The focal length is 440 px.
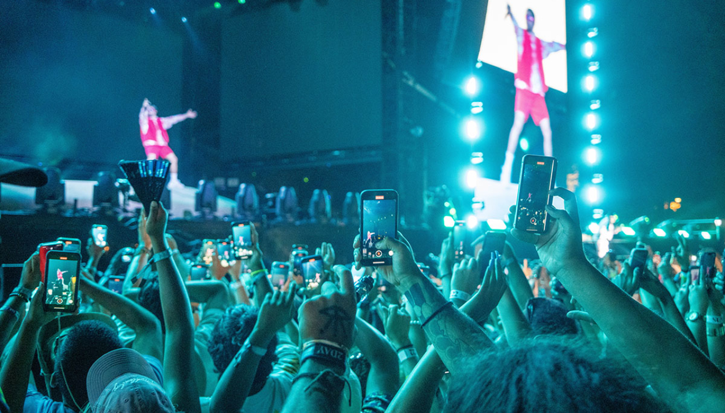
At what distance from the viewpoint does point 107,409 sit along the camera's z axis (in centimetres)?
110

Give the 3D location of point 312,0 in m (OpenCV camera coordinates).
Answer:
(-1.44, -6.00, 12.90)

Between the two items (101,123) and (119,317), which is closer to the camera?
(119,317)

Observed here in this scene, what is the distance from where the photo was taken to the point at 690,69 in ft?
39.2

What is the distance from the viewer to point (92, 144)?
1257 cm

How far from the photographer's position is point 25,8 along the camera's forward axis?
444 inches

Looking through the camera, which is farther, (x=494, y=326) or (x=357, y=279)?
(x=494, y=326)

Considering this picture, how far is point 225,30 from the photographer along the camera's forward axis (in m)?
14.8

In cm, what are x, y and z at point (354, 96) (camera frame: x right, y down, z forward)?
(-23, -304, 1223)

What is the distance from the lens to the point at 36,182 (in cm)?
171

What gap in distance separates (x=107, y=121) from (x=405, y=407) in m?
14.2

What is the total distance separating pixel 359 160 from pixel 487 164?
3.71 meters

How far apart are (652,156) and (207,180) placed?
14.0 metres

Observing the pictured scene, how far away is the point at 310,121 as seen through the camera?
1317cm

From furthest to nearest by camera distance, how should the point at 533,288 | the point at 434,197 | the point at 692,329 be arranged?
the point at 434,197 > the point at 533,288 > the point at 692,329

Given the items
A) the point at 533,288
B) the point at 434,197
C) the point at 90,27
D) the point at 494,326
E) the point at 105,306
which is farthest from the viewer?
the point at 90,27

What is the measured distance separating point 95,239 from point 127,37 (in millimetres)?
11429

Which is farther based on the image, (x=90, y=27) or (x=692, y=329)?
(x=90, y=27)

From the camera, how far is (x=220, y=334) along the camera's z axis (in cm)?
200

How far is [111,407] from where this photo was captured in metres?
1.09

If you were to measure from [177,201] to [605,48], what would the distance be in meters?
13.3

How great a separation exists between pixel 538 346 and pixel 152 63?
15.2 m

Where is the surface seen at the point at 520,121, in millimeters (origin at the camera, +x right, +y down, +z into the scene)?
(3980, -2129, 11148)
